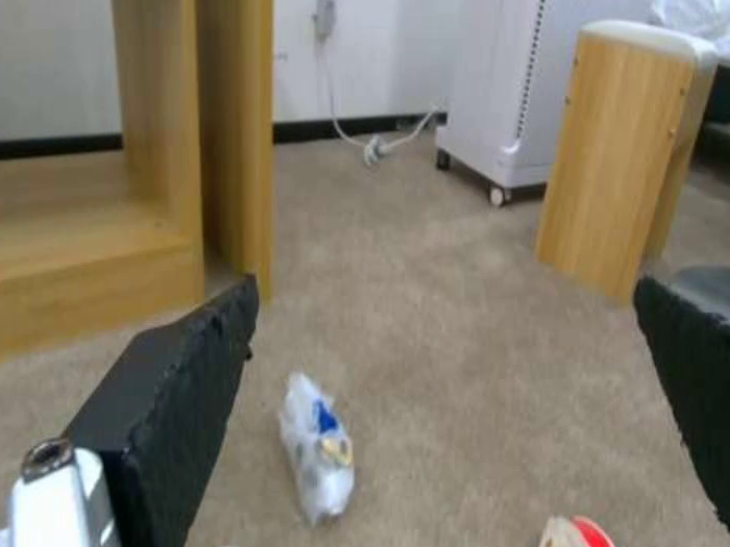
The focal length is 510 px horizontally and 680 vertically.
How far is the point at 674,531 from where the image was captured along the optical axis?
67.6 cm

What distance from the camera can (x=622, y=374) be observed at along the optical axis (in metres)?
0.948

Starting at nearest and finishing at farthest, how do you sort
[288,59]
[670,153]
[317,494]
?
[317,494]
[670,153]
[288,59]

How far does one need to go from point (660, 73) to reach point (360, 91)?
1020 millimetres

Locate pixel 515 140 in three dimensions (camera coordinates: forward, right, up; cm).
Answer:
(134.4, 40.7, 26.9)

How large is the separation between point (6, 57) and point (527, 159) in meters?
1.250

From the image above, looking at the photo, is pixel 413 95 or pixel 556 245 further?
pixel 413 95

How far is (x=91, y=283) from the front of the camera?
0.793 m

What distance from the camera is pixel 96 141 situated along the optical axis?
4.354 feet

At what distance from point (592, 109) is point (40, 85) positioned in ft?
4.039

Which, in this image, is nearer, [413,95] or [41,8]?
[41,8]

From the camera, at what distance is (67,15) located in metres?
1.214

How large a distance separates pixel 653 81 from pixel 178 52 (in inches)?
32.50

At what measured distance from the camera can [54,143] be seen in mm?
1279

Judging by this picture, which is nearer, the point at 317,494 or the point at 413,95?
the point at 317,494

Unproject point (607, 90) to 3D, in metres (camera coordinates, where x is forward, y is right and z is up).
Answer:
(0.980, 0.484, 0.274)

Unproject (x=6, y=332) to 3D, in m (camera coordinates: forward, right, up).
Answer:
(0.740, -0.497, -0.064)

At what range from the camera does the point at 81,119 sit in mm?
1298

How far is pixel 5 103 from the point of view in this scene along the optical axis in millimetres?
1208

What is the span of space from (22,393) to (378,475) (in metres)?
0.481

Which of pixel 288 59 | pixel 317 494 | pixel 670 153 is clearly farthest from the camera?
pixel 288 59

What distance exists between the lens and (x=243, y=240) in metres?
0.907

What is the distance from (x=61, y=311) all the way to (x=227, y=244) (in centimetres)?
28.5
